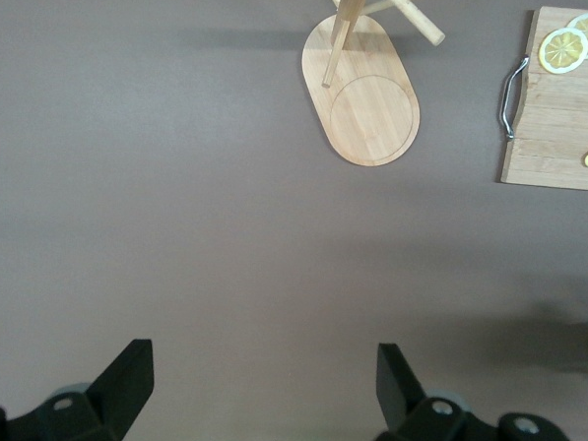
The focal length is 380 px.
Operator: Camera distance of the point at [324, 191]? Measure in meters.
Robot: Somewhere near 0.585 meters.
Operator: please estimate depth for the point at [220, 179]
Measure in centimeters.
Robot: 58.4 centimeters, roughly.
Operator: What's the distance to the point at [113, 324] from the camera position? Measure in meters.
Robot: It's roughly 0.635 meters from the lens.
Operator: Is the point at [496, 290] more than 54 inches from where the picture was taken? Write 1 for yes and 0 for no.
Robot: 0
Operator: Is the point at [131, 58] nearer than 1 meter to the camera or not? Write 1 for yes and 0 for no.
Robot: 1
